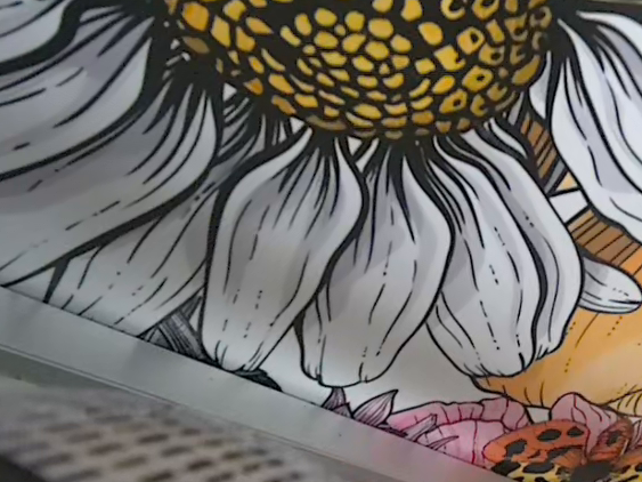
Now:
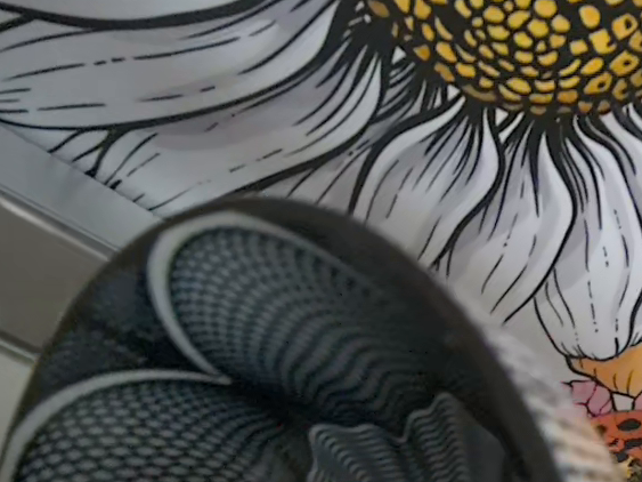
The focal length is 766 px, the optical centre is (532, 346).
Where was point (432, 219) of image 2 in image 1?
[301, 257]
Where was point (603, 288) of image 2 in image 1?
[497, 305]
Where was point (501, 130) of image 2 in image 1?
[357, 159]
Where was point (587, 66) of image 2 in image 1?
[438, 85]
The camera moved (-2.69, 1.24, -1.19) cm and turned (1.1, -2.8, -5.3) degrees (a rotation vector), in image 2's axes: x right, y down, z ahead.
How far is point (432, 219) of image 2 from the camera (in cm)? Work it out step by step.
Match in image 1: (301, 257)
Lens distortion: small, but non-square pixels can throw off triangulation
Estimated depth ≈ 27.6 cm
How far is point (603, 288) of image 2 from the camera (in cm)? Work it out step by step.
Match in image 1: (497, 305)
Lens distortion: small
With the camera's turn undone = (497, 305) rotated by (-1.1, 2.8, 5.3) degrees = (538, 318)
Parallax in x = 538 - 603 = -65 px
Pixels from centre = 538 - 532 = 6 px
Depth = (focal length * move right - pixels from centre * move ahead) / parallax = (766 * (-2.69) - 6 * (-1.19)) / (-65) = (-2060.54 - (-7.14)) / (-65) = -2053.4 / (-65) = 31.6 cm
